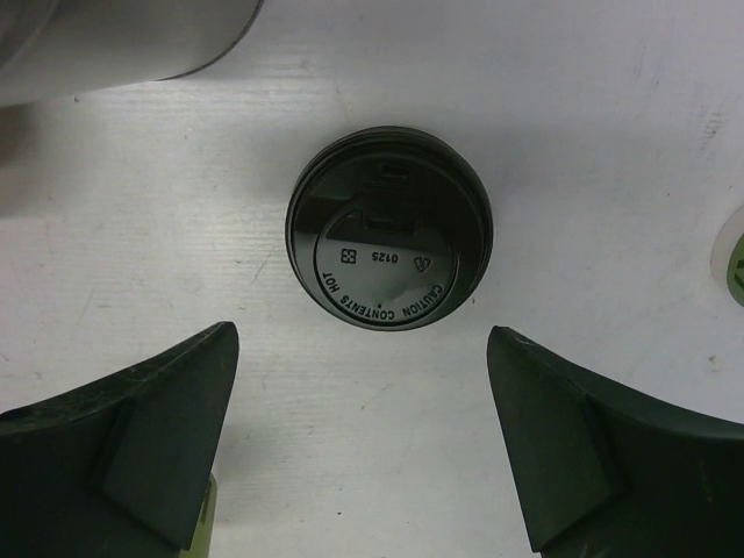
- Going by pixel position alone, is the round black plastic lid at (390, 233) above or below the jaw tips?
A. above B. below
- A
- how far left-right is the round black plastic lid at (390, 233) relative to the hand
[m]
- right 0.011 meters
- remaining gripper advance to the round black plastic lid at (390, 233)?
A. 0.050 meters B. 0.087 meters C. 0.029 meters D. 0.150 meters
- A
